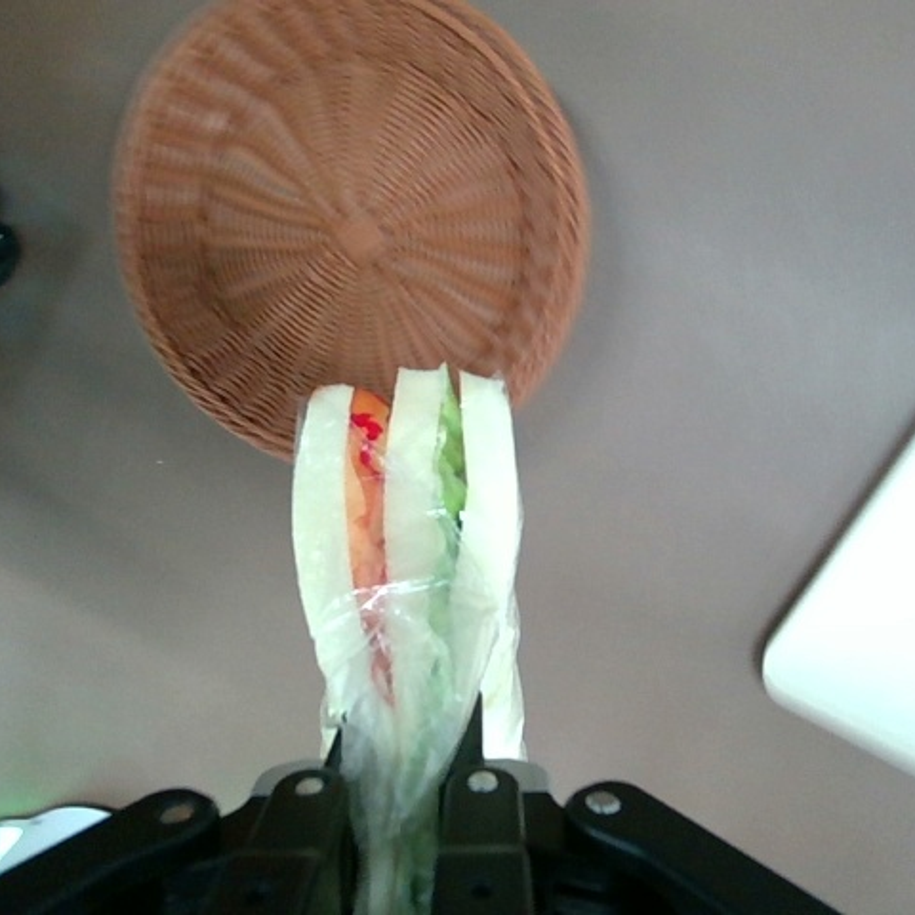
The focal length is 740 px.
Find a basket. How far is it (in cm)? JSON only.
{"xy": [353, 201], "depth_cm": 48.3}
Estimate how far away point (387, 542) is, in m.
0.14
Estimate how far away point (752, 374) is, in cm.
50.4
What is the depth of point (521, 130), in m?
0.44
